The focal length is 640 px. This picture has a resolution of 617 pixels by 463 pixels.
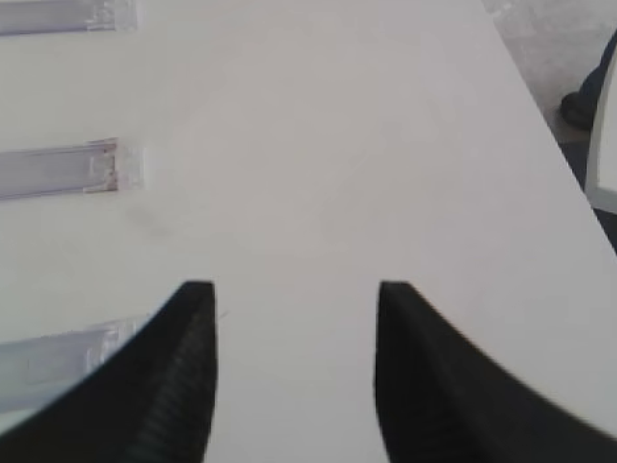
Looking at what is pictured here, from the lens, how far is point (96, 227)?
330 millimetres

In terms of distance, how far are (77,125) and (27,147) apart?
1.17 inches

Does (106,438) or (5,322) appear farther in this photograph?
(5,322)

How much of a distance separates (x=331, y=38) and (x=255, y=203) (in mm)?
152

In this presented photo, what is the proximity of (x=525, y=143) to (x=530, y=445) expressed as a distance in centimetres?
35.8

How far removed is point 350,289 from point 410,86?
16.1cm

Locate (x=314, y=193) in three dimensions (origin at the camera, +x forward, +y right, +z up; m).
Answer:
(0.359, 0.003, 0.021)

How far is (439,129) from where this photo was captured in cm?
39.9

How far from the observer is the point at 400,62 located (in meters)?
0.43

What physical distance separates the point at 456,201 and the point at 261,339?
0.14m

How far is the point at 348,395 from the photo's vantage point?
29.9 cm

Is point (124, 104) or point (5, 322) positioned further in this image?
point (124, 104)

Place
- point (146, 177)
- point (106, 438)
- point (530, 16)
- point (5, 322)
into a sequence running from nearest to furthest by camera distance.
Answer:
1. point (106, 438)
2. point (5, 322)
3. point (146, 177)
4. point (530, 16)

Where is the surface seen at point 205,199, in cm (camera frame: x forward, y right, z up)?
(34.8, -5.6, 1.7)

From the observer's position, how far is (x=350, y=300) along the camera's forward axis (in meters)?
0.33

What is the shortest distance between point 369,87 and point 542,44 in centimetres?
136.7

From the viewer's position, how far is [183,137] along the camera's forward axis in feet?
1.22

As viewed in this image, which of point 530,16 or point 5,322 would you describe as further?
point 530,16

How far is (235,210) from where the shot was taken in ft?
1.14

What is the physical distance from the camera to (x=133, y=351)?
90 mm

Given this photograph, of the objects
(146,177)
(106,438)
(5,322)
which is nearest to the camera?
(106,438)

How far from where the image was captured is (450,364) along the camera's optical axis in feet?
0.29

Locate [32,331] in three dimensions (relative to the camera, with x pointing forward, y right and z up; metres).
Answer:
(0.295, -0.125, -0.045)
